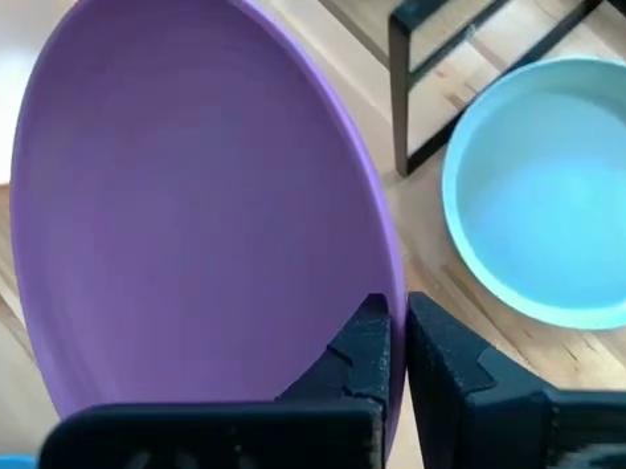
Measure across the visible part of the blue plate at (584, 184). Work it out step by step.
Physical span: about 18.6 cm
Edge pixels: (584, 58), (584, 327)
Span in the image = 327 - 58 = 269 px
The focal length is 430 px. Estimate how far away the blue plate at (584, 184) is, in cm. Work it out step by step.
Distance = focal length * physical span / span in the image = 430 * 18.6 / 269 = 29.7 cm
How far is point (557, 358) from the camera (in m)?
0.296
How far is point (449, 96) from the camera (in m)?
0.324
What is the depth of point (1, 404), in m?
0.321
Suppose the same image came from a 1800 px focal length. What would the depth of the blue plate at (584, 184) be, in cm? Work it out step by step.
Distance = focal length * physical span / span in the image = 1800 * 18.6 / 269 = 124.5 cm
